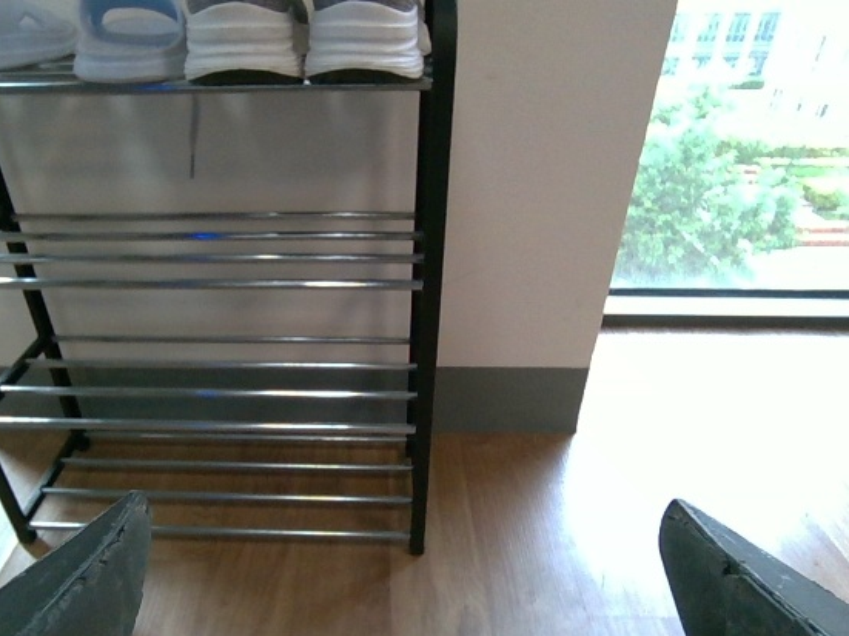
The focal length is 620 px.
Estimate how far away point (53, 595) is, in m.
0.073
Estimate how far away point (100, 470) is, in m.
0.876
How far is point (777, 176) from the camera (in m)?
1.108
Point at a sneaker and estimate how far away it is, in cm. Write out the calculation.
Position in the image: (241, 39)
Edges: (188, 42), (293, 42)
Size in pixels = 293 - 188 = 105 px
Physical size ~ 7.5 cm
Depth = focal length * physical size / size in pixels = 620 * 7.5 / 105 = 44.3 cm
